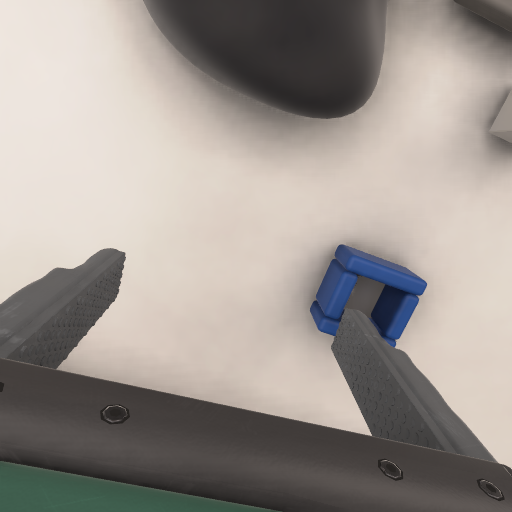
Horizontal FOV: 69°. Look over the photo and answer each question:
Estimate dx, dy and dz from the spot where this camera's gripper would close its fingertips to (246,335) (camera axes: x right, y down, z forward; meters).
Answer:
(0.005, 0.030, 0.064)

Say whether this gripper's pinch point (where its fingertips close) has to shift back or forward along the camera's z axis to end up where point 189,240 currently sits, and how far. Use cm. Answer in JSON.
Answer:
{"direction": "forward", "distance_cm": 4.4}

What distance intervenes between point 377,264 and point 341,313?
3.5 centimetres

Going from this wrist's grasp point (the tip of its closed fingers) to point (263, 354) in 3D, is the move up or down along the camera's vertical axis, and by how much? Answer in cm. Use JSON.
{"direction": "down", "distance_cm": 4.4}

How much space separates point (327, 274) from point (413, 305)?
0.172 ft

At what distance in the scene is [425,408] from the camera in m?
0.114

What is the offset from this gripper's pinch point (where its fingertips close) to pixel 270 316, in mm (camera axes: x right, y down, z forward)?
(21, 17, 61)

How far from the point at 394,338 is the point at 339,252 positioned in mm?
60

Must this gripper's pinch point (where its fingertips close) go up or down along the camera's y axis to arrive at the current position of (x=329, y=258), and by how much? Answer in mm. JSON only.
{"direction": "up", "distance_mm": 22}

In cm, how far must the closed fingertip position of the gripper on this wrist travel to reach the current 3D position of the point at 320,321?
6.1

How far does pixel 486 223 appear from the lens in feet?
0.769

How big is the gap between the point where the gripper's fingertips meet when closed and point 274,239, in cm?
6.2

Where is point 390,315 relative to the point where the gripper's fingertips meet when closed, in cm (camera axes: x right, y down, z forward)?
(9.2, 1.2, 3.8)

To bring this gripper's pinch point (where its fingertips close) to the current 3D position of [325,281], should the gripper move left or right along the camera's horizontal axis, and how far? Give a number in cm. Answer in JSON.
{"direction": "right", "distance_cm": 5.5}

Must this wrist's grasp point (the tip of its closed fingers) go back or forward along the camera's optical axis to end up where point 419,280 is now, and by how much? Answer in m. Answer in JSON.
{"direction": "forward", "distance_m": 0.027}

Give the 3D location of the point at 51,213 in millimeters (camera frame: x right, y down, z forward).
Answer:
(-122, -25, 220)

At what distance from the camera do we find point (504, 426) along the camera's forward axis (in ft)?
0.914

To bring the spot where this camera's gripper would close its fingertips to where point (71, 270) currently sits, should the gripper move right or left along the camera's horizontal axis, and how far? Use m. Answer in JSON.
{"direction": "left", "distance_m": 0.057}

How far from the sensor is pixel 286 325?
0.247 meters

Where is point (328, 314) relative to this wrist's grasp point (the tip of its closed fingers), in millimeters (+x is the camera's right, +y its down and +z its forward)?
(53, 11, 30)
